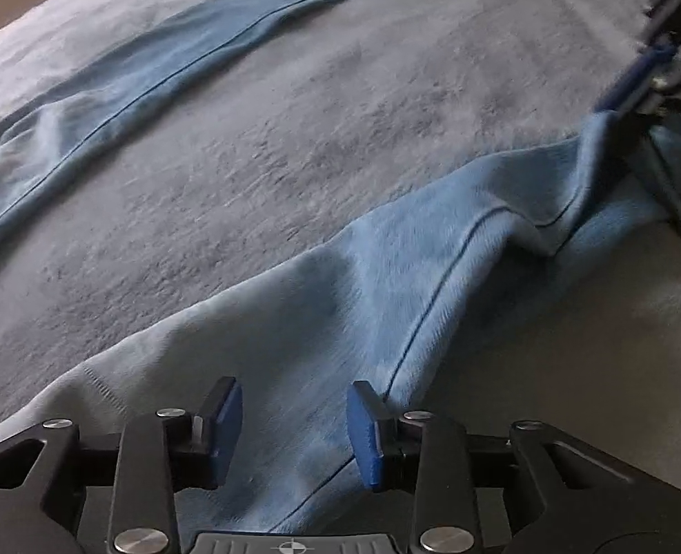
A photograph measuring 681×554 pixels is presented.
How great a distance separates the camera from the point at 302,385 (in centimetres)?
17.1

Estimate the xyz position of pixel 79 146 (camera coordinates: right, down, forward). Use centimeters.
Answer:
(-17.4, -8.8, 31.0)

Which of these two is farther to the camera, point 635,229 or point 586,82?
point 586,82

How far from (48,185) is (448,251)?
252 millimetres

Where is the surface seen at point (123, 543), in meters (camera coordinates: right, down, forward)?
(-0.028, 0.036, 0.058)

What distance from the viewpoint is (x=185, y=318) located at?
0.17 meters

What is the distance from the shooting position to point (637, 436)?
15.9 cm

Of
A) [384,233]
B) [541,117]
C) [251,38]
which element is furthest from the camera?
[251,38]

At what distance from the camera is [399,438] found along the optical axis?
10.2cm

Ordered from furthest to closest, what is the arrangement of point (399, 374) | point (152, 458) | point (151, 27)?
point (151, 27) → point (399, 374) → point (152, 458)

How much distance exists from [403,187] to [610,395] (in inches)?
5.50

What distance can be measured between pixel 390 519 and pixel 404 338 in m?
0.06

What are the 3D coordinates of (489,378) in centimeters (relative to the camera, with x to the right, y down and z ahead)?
(5.5, 3.7, 18.4)

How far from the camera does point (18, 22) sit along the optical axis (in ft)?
2.04

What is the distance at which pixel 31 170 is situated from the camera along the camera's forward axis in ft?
1.02

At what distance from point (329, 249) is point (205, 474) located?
0.13 meters

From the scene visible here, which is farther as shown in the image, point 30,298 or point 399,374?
point 30,298

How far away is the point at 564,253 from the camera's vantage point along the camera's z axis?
20.4 cm

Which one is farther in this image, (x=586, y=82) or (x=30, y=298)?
(x=586, y=82)

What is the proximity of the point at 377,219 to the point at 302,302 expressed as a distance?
51 mm

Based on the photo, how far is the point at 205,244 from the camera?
0.24 m

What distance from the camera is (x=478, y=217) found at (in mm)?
190

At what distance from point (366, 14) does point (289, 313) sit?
31.7cm
